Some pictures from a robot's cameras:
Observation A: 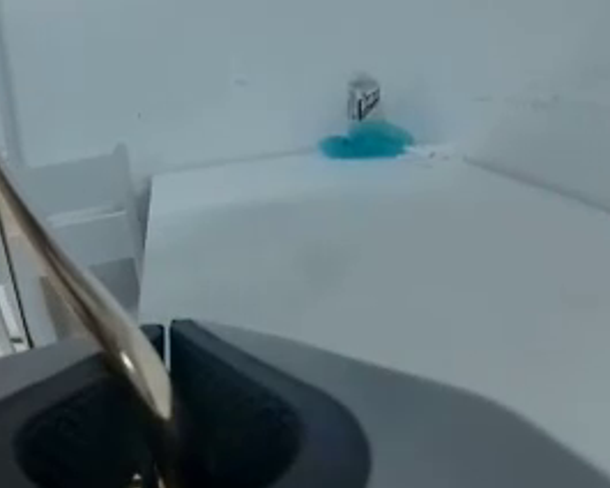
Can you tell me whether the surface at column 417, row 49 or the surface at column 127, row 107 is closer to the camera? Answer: the surface at column 127, row 107
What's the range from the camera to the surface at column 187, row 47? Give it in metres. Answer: 0.618 metres
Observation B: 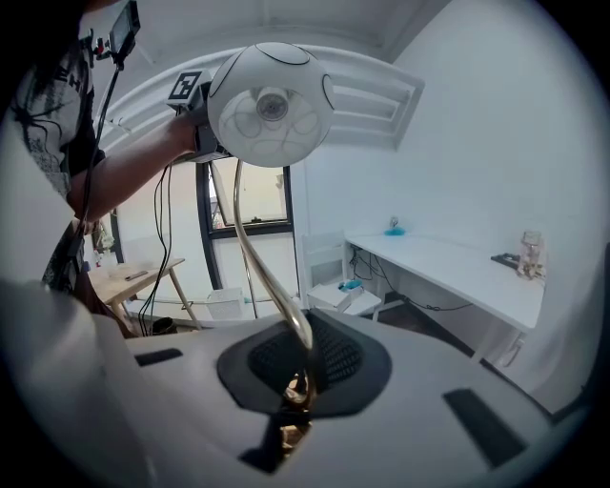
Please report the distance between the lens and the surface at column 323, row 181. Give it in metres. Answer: 1.116 metres
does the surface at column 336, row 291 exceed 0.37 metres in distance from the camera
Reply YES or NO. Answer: YES
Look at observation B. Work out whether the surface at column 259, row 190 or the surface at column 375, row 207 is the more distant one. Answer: the surface at column 259, row 190
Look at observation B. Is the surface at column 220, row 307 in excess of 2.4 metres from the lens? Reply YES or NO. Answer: NO
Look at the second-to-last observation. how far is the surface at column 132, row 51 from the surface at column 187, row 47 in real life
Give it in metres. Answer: 0.121 metres
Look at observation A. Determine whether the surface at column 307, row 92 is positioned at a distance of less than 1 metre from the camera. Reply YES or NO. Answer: YES
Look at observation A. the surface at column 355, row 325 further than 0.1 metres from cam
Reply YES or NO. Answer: YES
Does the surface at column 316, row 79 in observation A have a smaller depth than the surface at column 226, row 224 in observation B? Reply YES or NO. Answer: YES
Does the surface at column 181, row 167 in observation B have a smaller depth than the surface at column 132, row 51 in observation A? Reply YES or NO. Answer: NO
